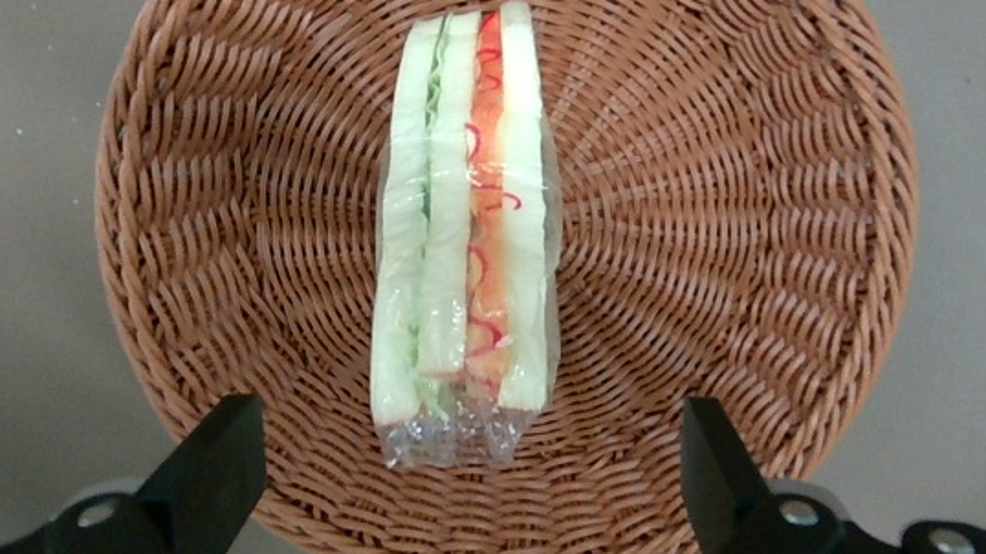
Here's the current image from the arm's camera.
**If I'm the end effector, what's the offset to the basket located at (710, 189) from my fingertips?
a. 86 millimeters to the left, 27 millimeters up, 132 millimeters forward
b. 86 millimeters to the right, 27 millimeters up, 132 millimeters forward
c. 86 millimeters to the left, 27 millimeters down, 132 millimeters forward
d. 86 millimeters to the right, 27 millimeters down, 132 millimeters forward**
b. 86 millimeters to the right, 27 millimeters up, 132 millimeters forward

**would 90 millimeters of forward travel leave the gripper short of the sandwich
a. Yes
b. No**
b. No

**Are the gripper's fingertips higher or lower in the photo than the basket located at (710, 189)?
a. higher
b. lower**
b. lower

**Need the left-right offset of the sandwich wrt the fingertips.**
6 millimeters to the left.

